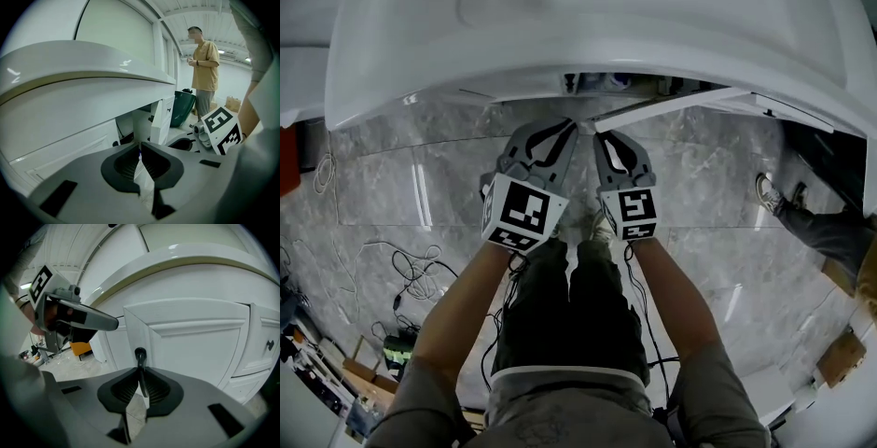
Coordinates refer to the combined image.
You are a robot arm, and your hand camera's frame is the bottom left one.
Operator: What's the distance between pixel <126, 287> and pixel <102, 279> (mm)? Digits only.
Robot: 1327
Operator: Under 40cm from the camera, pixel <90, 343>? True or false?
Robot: False.
